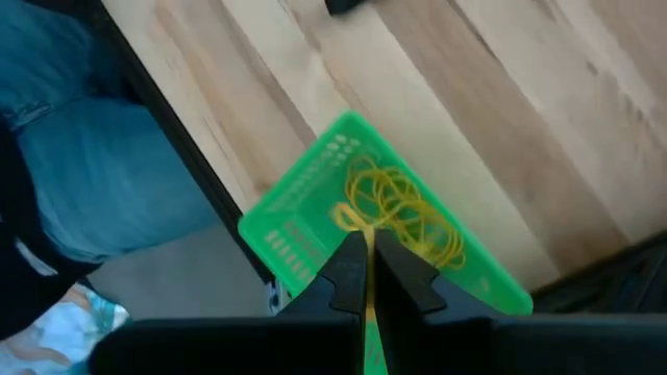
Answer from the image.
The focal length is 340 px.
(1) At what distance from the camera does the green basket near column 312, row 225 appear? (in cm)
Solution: It's 27.1 cm away.
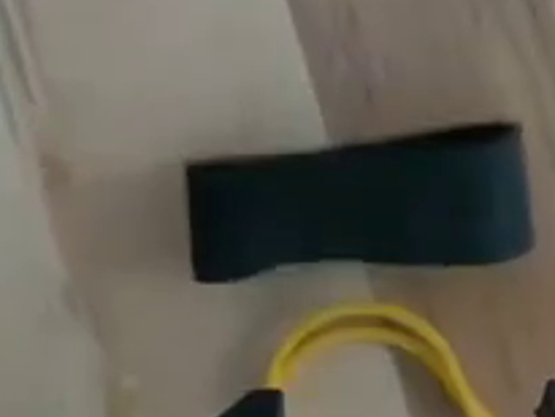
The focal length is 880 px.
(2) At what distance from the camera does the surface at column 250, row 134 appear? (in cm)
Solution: It's 15.1 cm away.
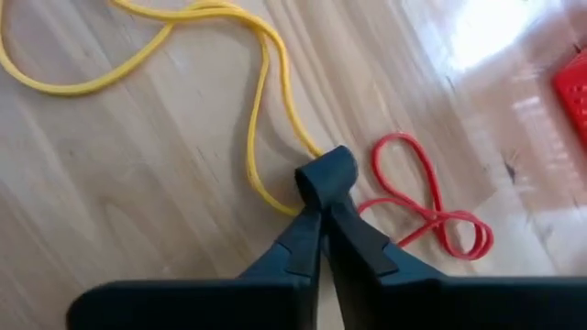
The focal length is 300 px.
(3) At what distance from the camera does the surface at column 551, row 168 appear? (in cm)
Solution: It's 16.1 cm away.
